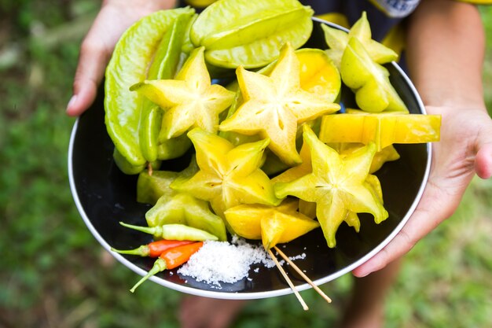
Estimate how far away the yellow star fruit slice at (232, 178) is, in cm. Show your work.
Opposite edges: (170, 185), (272, 185)
Actual size ≈ 6.5 cm
Size in the image = 272 − 170 = 102 px
Focal length ≈ 890 px
Distance = focal length × actual size / size in the image = 890 × 6.5 / 102 = 56.7 cm
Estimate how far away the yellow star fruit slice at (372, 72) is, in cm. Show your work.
Opposite edges: (350, 37), (395, 111)
Actual size ≈ 5.9 cm
Size in the image = √((395 − 350)² + (111 − 37)²) = 87 px
Distance = focal length × actual size / size in the image = 890 × 5.9 / 87 = 60.4 cm
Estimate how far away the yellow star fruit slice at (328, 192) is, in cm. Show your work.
Opposite edges: (304, 125), (333, 247)
Actual size ≈ 7.9 cm
Size in the image = √((333 − 304)² + (247 − 125)²) = 125 px
Distance = focal length × actual size / size in the image = 890 × 7.9 / 125 = 56.2 cm
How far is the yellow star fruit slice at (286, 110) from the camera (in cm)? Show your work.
Opposite edges: (288, 43), (224, 131)
Actual size ≈ 7.1 cm
Size in the image = √((288 − 224)² + (131 − 43)²) = 109 px
Distance = focal length × actual size / size in the image = 890 × 7.1 / 109 = 58.0 cm
